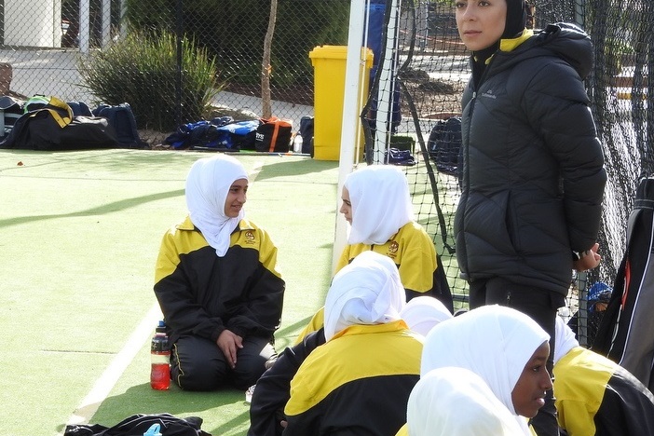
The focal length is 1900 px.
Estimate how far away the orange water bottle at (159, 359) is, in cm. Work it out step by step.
Endpoints: (160, 320), (160, 391)
Actual span ≈ 36.6 cm
Span in the image = 391 - 320 = 71 px
Depth = focal length * actual span / span in the image = 1900 * 36.6 / 71 = 979.4 cm
